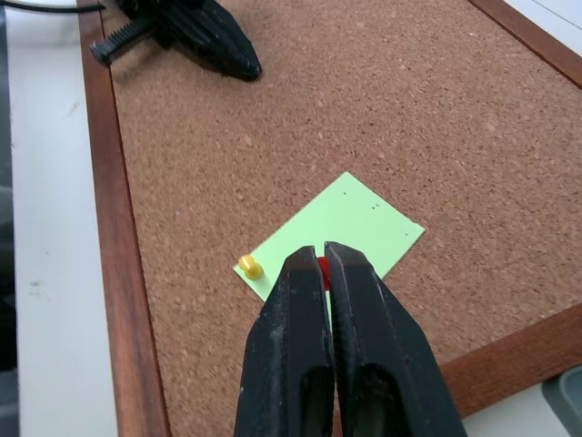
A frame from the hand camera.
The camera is 14.9 cm above the table.
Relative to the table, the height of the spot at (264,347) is 8.3 cm.
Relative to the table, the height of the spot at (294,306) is 8.1 cm.
